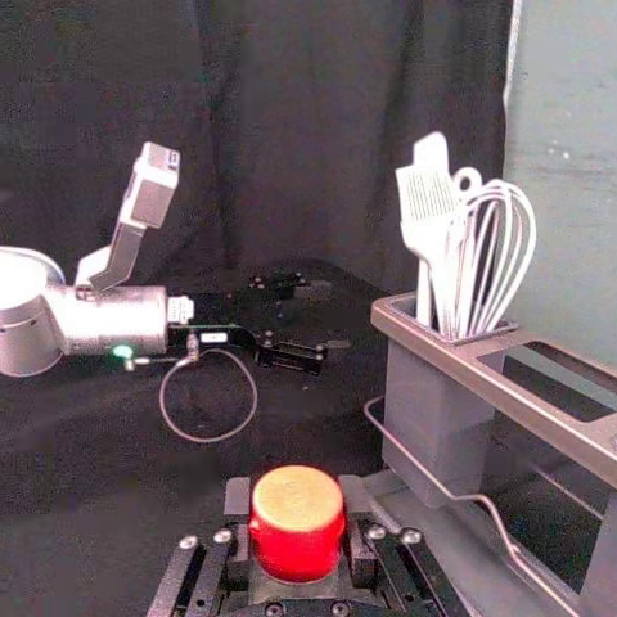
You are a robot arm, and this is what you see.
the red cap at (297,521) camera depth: 13 centimetres
